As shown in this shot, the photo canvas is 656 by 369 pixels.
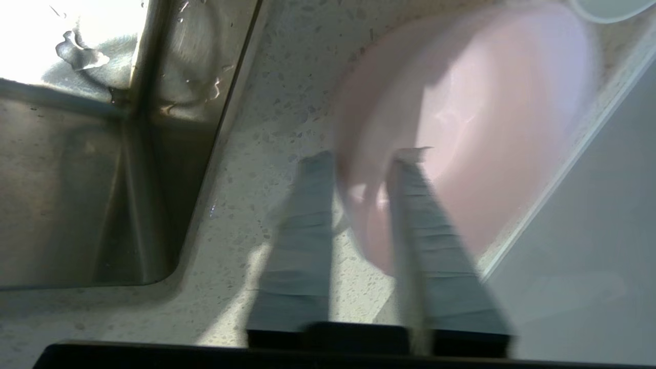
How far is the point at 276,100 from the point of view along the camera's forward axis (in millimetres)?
154

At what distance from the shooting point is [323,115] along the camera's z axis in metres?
0.17

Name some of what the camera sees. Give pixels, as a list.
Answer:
- speckled stone worktop [287, 102]
